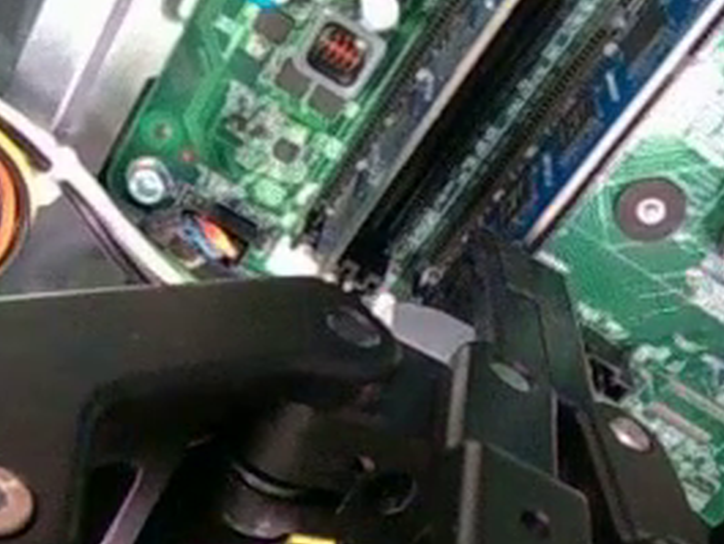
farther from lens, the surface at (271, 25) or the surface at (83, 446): surface at (271, 25)
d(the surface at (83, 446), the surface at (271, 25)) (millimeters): 102
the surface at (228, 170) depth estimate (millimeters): 187
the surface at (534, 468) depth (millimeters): 103
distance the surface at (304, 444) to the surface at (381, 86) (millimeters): 73
